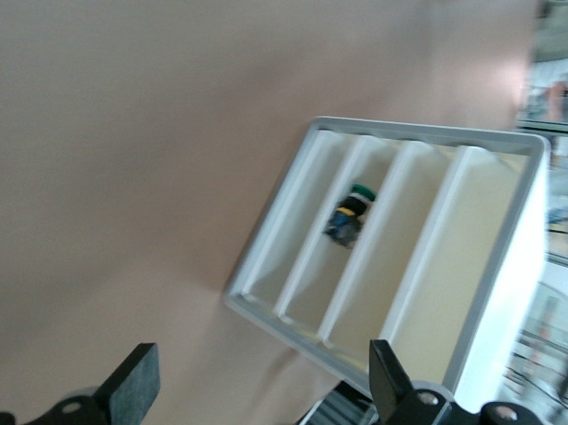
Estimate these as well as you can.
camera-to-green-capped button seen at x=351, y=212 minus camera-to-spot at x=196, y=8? ~9.1 centimetres
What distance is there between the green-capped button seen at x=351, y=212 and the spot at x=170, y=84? ~24.9 centimetres
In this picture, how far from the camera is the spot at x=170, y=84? ~35.2 centimetres
